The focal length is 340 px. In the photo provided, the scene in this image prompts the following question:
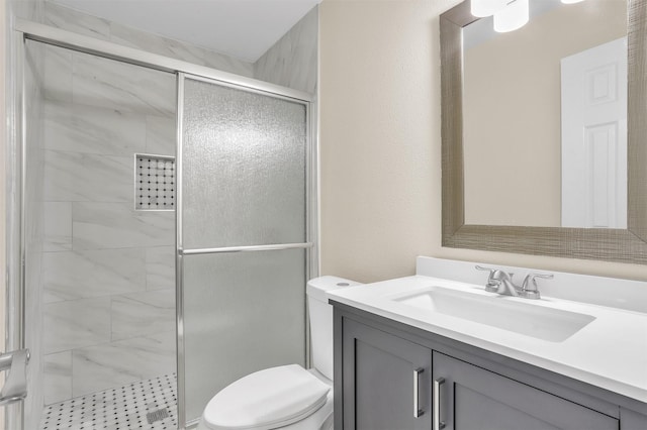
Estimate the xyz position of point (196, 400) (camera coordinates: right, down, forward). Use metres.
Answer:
(-0.63, 0.92, 1.70)

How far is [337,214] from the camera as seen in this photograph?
6.42 feet

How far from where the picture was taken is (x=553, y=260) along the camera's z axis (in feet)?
3.50

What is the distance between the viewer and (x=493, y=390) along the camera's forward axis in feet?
2.30

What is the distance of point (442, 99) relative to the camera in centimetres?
137

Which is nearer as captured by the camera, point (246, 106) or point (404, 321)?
point (404, 321)

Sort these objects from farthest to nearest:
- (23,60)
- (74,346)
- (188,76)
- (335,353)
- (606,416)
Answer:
(74,346), (188,76), (23,60), (335,353), (606,416)

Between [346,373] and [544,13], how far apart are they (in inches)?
51.1

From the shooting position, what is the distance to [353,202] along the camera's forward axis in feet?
6.02

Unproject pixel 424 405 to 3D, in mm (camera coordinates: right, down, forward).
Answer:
(240, 455, 821)

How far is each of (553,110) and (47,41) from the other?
1.89 meters

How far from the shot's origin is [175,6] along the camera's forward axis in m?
2.07

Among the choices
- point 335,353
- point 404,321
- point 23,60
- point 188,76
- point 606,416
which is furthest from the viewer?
point 188,76

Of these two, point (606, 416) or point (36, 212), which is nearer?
point (606, 416)

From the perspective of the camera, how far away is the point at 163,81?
7.92 ft

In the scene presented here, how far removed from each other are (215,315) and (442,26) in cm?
167

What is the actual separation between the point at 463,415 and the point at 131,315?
7.33 ft

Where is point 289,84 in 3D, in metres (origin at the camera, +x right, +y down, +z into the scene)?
(-0.23, -0.90, 2.35)

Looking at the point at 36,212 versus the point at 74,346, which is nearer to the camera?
the point at 36,212

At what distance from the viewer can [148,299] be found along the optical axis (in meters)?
2.37

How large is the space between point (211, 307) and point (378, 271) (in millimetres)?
865

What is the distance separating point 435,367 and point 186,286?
1280mm

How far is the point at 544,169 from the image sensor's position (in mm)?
1093
